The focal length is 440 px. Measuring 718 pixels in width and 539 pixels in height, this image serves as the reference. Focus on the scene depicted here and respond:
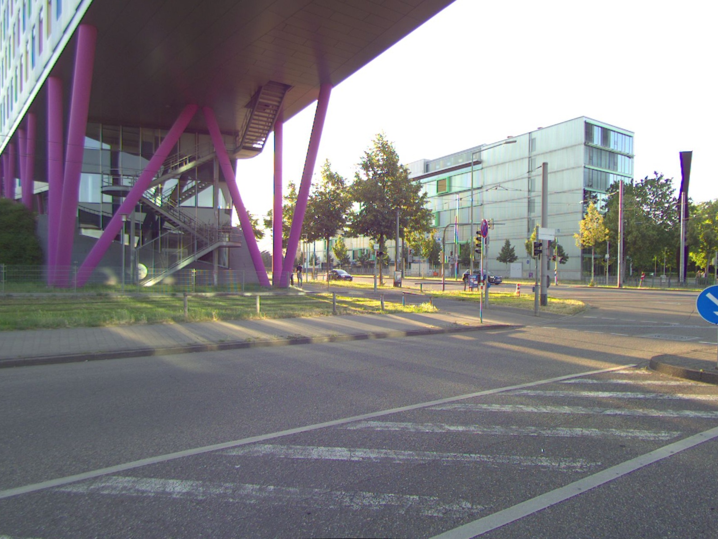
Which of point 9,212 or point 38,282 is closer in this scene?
point 38,282

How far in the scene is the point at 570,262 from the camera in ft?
247

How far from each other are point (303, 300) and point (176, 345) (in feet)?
36.5

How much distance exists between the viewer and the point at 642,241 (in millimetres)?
59354

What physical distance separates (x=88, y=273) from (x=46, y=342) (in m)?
25.3

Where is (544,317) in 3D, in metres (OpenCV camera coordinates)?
(6.71, 1.69, 16.03)

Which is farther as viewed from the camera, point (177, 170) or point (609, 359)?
point (177, 170)

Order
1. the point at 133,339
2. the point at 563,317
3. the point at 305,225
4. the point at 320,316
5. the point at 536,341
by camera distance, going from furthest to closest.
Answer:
the point at 305,225
the point at 563,317
the point at 320,316
the point at 536,341
the point at 133,339

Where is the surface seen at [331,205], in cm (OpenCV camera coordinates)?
(-309, -686, 4916)

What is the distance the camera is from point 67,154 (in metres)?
22.0

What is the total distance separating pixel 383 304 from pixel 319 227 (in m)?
29.7

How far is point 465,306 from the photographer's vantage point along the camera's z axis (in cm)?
1896

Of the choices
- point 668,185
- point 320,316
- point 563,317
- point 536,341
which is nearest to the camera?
point 536,341

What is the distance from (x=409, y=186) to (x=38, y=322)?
1231 inches

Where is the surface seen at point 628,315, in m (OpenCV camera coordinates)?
(10.07, 1.64, 16.56)

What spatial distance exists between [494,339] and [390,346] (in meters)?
2.84

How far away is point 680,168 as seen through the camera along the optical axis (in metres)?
63.4

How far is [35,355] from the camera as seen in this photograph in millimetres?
7455

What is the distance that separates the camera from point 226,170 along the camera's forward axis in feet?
101

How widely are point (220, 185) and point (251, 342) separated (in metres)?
28.9

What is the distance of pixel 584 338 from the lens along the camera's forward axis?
10613mm

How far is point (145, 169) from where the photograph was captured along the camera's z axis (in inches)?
1106

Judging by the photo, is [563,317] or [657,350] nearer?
[657,350]
